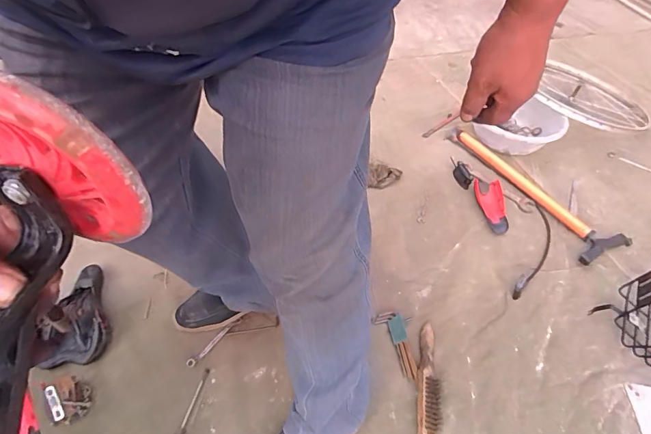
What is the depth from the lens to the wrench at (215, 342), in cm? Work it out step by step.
Edge pixels: (187, 366), (242, 316)
Real size across the view ≈ 15.9 cm
Apparent size = √((242 − 187)² + (366 − 316)²) = 74 px
Focal length ≈ 390 px
Depth = focal length × real size / apparent size = 390 × 15.9 / 74 = 83.8 cm
